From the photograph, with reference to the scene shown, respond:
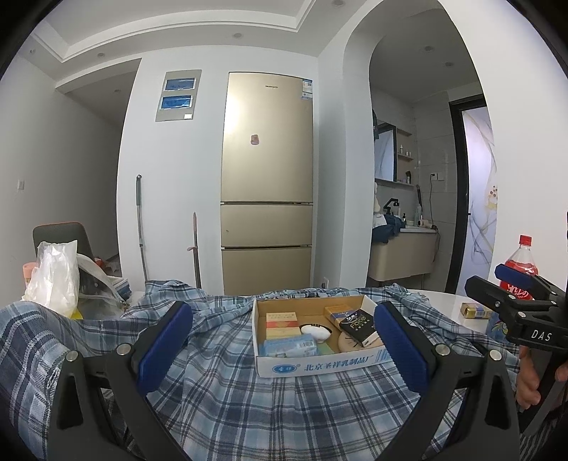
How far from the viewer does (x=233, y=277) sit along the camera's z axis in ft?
3.979

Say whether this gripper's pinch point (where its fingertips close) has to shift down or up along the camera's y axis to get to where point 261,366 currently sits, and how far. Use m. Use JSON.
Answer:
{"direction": "down", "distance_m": 0.130}

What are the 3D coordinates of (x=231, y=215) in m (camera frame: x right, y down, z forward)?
(-0.285, -0.127, 1.157)

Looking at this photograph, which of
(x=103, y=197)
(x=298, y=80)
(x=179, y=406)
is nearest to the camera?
(x=179, y=406)

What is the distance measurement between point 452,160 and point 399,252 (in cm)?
114.2

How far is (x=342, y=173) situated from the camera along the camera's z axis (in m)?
1.413

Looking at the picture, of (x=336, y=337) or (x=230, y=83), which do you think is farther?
(x=230, y=83)

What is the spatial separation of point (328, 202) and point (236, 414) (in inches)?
62.19

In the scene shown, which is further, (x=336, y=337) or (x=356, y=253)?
(x=356, y=253)

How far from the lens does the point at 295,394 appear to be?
0.226 m

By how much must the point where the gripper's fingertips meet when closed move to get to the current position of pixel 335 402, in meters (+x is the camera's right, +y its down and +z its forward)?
(0.064, 0.167, 0.078)

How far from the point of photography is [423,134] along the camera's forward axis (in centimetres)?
184.9

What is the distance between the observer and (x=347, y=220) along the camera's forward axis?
141.5cm

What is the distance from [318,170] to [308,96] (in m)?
0.721

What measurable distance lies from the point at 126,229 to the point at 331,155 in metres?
1.733

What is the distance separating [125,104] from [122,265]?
92.62 inches

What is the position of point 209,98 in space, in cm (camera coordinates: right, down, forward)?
(-60.2, -114.6, 143.3)

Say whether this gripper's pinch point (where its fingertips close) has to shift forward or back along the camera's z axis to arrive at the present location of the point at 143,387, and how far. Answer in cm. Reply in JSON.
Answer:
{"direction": "back", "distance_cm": 7.8}

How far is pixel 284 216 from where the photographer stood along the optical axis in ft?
4.019

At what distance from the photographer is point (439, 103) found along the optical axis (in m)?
1.521

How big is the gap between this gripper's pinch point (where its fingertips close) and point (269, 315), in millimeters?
280

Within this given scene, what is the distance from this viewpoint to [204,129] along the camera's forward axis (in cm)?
147.5

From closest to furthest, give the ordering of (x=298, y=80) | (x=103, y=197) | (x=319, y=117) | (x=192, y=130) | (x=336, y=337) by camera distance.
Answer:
(x=336, y=337) → (x=298, y=80) → (x=192, y=130) → (x=319, y=117) → (x=103, y=197)

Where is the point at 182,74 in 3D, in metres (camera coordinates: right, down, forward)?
(-0.870, -1.413, 1.316)

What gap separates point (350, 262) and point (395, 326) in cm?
145.7

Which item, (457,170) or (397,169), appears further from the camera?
(397,169)

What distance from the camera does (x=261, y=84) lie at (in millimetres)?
1056
